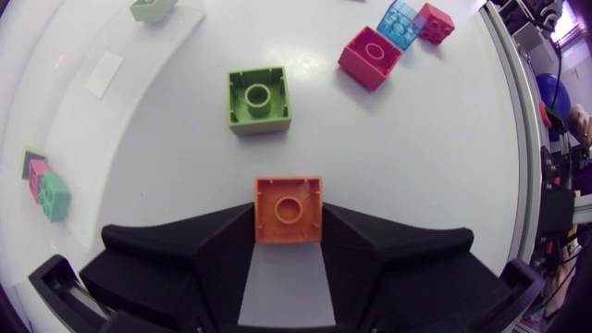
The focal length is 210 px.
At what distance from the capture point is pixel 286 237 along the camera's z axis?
0.092 meters

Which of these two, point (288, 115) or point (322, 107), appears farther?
point (322, 107)

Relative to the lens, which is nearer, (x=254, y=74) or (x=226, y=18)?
(x=254, y=74)

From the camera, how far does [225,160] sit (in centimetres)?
11.9

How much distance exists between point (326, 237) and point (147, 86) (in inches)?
6.00

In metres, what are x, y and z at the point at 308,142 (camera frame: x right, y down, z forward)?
(0.013, -0.005, 0.124)

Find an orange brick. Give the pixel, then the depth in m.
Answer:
(289, 208), 0.095 m

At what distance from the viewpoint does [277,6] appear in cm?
14.4

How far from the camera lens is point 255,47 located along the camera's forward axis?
13.5 cm

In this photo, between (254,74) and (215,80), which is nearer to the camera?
(254,74)

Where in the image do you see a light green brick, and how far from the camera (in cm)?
(257, 97), 11.3 cm

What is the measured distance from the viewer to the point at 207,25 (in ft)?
0.449

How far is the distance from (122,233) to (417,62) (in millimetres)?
210

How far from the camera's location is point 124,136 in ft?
0.384

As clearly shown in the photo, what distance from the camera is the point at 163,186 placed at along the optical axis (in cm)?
11.4

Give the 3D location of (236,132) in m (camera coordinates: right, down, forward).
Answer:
(-0.028, -0.010, 0.112)

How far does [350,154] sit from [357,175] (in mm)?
13

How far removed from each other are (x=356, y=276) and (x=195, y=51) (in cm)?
16.2

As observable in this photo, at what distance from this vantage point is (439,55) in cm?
14.8
